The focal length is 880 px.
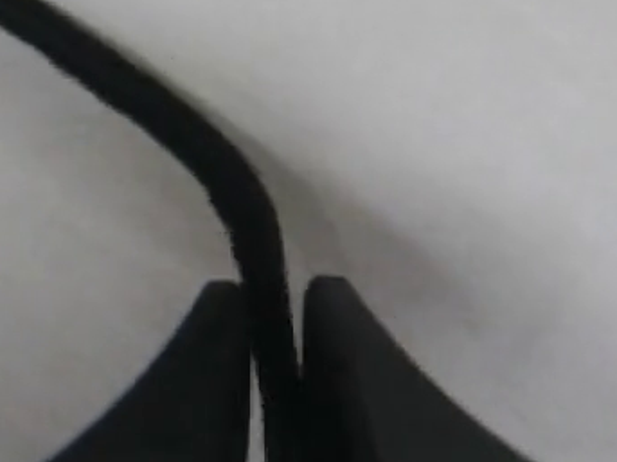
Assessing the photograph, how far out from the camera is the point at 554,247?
0.517 feet

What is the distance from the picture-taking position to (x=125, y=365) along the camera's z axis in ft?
0.512

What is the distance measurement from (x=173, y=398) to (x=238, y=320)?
2.1cm

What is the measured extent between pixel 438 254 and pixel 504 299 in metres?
0.014

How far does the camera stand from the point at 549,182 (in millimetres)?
155

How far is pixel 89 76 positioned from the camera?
0.474 feet

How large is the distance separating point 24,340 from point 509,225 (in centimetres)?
8.6

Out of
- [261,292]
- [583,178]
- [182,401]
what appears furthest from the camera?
[583,178]

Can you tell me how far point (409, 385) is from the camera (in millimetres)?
90

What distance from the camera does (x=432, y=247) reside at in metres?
0.156

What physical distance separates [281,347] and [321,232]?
0.096 feet

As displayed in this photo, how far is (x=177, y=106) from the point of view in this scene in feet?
0.482

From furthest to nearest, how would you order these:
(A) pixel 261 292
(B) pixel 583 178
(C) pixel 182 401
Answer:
1. (B) pixel 583 178
2. (A) pixel 261 292
3. (C) pixel 182 401

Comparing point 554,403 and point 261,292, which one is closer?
point 261,292

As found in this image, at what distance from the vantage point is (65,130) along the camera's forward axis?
0.484 feet

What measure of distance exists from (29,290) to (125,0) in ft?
0.172

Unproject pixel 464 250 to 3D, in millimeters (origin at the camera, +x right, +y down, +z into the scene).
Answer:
(27, 3, 157)

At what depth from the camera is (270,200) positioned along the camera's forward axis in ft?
0.500

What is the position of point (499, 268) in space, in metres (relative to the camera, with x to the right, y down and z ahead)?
(0.033, 0.006, 0.158)

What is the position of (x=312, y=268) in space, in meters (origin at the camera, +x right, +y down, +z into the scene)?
(0.001, 0.006, 0.155)

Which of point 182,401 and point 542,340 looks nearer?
point 182,401

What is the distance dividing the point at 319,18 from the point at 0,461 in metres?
0.095

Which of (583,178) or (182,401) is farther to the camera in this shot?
(583,178)
